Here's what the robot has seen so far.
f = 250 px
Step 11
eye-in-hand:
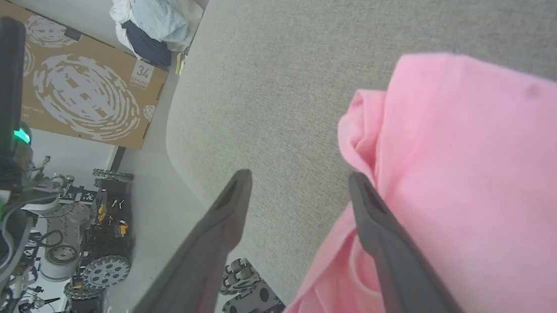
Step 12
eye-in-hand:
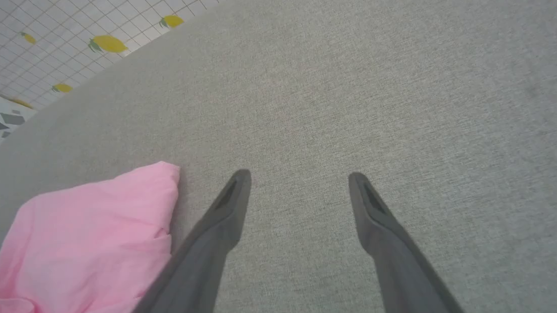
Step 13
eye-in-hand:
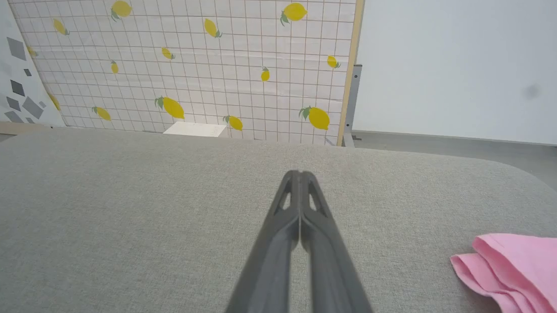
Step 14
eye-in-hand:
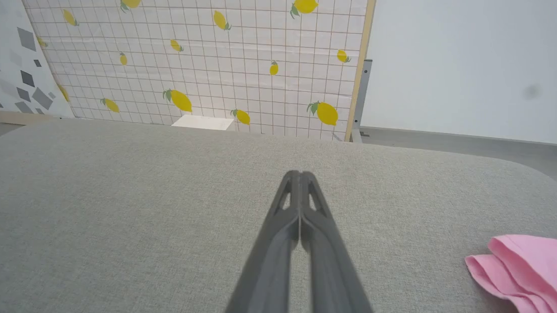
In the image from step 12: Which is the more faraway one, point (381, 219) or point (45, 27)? point (45, 27)
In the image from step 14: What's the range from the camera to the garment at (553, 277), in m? 0.2
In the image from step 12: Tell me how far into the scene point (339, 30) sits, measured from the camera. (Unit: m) 0.2
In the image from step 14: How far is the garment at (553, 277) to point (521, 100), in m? 1.0
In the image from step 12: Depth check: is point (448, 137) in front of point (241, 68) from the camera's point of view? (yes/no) Yes
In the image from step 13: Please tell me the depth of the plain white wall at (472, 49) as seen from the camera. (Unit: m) 0.8
